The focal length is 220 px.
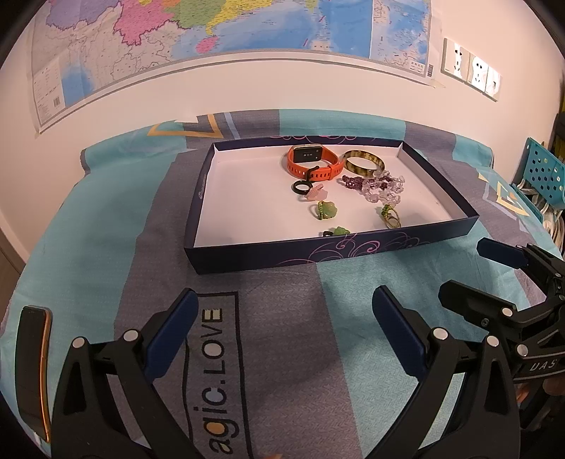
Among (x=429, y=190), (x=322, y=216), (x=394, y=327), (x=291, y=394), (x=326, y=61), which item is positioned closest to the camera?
(x=394, y=327)

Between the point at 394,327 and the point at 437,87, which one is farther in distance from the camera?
the point at 437,87

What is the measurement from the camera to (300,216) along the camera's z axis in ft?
0.682

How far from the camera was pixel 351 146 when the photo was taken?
0.969ft

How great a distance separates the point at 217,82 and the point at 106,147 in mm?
259

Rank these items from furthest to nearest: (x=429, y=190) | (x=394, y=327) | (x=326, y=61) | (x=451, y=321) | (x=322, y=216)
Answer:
(x=326, y=61)
(x=429, y=190)
(x=322, y=216)
(x=451, y=321)
(x=394, y=327)

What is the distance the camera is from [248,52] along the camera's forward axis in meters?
0.263

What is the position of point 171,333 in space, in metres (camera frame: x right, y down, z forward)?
(-0.046, 0.043, 0.073)

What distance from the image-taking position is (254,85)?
306 mm

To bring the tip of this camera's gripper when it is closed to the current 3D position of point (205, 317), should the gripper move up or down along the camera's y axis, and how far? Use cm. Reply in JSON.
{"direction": "down", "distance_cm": 2.8}

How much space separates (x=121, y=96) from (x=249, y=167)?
1.025ft

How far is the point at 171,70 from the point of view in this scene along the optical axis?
0.260 metres

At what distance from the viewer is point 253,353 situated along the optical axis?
120mm

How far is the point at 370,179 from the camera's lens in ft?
0.816

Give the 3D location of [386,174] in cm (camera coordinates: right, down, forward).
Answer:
(13.2, -6.8, 25.1)

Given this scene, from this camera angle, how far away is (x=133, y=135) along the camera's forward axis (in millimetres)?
309

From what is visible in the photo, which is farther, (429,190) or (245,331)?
(429,190)

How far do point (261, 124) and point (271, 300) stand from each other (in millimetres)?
296

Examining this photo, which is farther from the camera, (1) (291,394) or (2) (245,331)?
(2) (245,331)

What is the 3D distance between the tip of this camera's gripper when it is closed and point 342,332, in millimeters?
54

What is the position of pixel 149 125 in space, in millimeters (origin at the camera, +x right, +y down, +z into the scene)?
(-254, -194, 319)

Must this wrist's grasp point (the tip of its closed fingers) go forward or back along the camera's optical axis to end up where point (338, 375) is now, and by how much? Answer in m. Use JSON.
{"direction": "back", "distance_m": 0.021}

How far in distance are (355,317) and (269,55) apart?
0.375 meters

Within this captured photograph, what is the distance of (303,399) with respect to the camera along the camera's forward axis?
0.325 feet

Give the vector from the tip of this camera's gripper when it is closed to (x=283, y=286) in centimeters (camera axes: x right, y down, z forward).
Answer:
(-0.1, 0.9, 2.6)

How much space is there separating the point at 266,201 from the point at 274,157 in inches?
3.71

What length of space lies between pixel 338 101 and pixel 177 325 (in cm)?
40.1
